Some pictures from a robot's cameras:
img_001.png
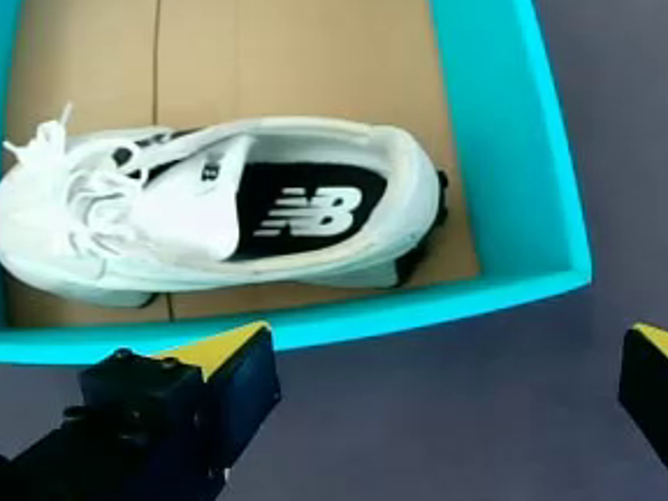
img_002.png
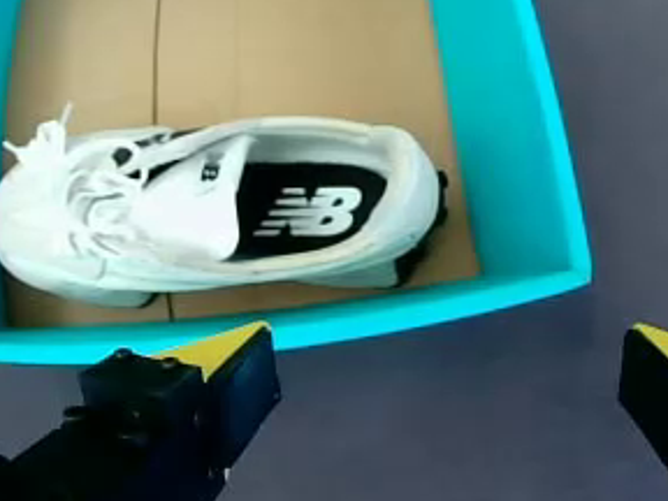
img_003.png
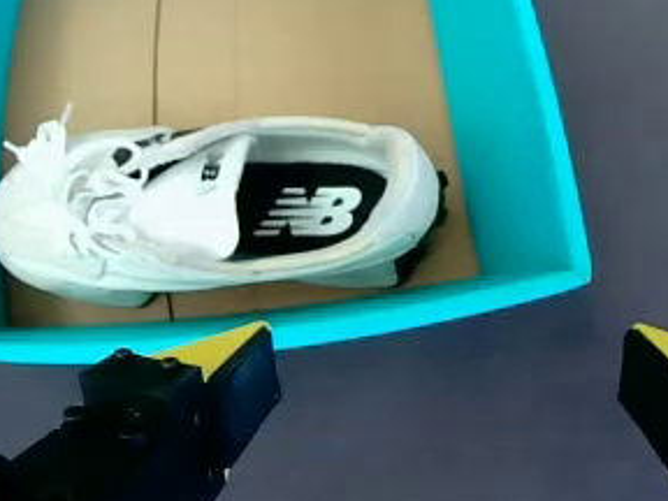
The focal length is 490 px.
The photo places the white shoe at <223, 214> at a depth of 20.8 cm.
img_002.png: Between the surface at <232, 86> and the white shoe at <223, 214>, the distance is 15.2 cm.
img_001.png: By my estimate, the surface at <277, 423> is 31.6 cm from the camera.
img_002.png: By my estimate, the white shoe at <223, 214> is 20.8 cm from the camera.
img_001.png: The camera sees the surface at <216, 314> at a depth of 32.1 cm.
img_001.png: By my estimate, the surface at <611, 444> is 31.1 cm from the camera.
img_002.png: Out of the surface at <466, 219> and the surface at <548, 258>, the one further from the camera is the surface at <466, 219>.
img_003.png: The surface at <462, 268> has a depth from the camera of 31.9 cm.
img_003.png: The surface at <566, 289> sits 18.3 cm from the camera.
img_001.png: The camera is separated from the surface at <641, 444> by 30.9 cm.
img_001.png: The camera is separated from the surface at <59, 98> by 32.5 cm.
